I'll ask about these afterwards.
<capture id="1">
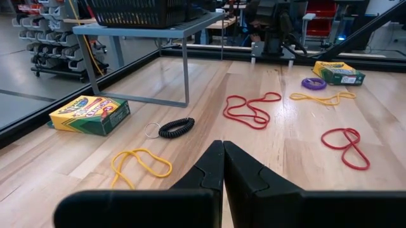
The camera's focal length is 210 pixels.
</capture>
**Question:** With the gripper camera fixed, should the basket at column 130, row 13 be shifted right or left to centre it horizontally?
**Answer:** Right.

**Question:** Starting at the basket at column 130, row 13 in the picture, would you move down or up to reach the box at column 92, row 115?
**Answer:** Down.

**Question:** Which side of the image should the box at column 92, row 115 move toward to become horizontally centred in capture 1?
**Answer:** Right.

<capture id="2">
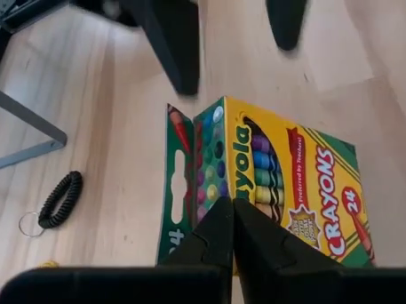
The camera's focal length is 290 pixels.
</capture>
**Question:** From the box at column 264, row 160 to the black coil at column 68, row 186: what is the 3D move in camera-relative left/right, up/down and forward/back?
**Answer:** Left by 6.4 inches, down by 1.0 inches and forward by 6.6 inches.

